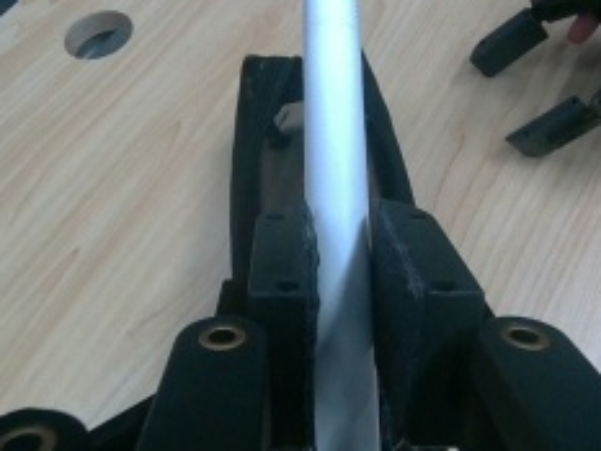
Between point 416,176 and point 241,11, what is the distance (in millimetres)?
182

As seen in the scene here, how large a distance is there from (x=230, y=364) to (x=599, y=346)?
240 mm

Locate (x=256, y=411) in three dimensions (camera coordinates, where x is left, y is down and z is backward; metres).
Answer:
(0.005, 0.020, -0.061)

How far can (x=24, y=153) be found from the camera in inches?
13.57

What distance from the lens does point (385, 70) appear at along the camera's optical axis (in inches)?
13.92

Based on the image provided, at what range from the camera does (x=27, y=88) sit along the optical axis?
0.374 m

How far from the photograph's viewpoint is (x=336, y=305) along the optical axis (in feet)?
0.321

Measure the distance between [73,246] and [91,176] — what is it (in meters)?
0.047

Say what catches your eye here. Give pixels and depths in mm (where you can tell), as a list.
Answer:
- black pencil case (274, 137)
- silver-white pen (336, 143): 110 mm

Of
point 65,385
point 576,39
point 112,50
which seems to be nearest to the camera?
point 65,385

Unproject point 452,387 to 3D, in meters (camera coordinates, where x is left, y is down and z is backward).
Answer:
(-0.022, 0.023, -0.080)

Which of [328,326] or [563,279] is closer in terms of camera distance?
[328,326]

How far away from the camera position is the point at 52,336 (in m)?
0.280

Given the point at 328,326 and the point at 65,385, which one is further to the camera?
the point at 65,385

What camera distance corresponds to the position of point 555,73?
34.1 cm

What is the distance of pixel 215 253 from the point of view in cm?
29.7

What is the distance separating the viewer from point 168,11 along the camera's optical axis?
0.402 m

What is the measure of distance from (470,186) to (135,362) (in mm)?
196
